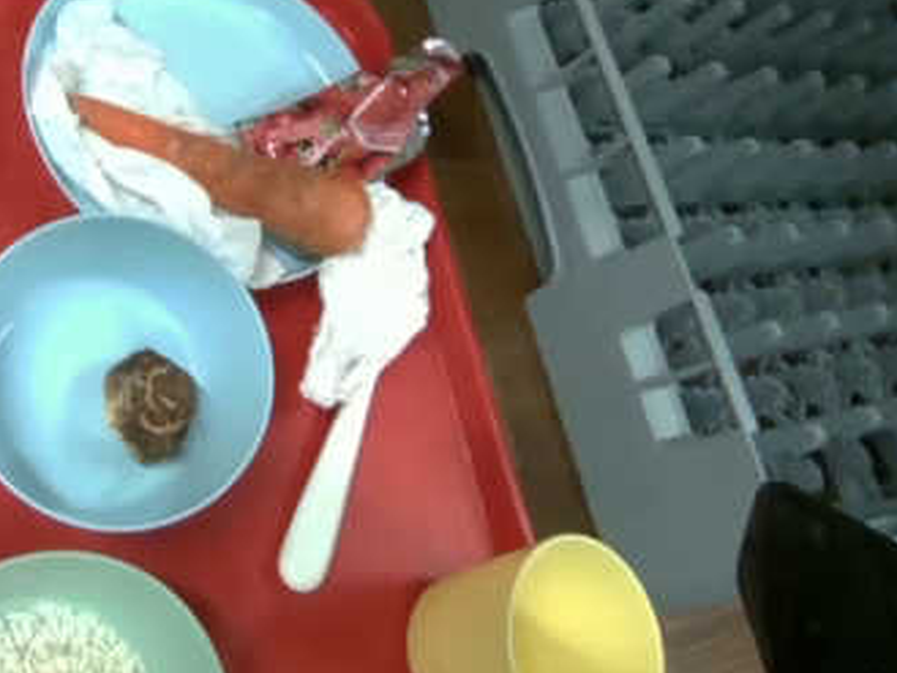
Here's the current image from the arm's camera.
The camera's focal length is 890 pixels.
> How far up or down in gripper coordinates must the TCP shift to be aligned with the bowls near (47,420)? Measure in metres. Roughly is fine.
down by 0.15
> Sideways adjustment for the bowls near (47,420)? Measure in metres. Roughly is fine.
left by 0.11
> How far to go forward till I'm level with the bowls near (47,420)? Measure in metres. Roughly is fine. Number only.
0.20
